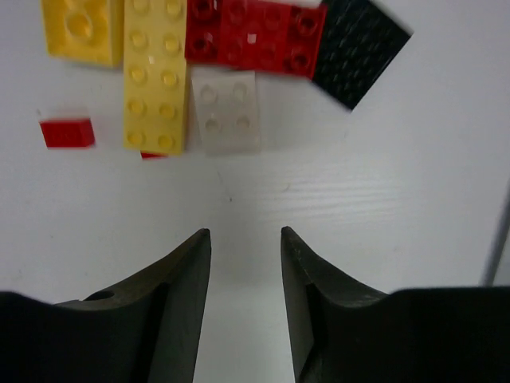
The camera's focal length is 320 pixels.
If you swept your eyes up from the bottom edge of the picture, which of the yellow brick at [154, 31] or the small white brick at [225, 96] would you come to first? the small white brick
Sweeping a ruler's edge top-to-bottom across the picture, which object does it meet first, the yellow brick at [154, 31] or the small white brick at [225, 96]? the yellow brick
